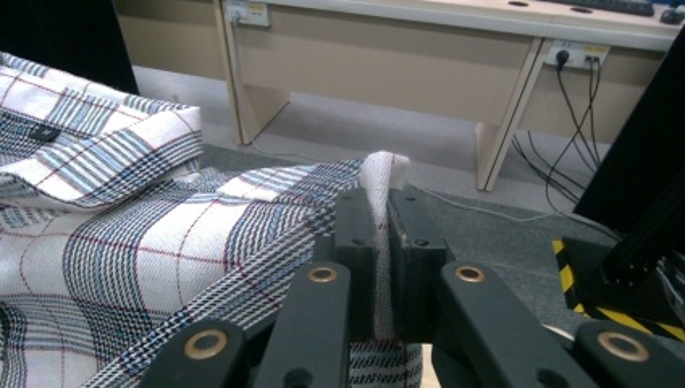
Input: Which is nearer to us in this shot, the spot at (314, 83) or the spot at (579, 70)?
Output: the spot at (579, 70)
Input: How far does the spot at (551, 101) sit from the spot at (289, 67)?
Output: ~1.03 m
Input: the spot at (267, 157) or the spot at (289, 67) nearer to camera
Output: the spot at (289, 67)
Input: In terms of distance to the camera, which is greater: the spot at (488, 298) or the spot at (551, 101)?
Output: the spot at (551, 101)
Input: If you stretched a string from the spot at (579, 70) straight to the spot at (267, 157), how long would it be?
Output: ~1.32 m
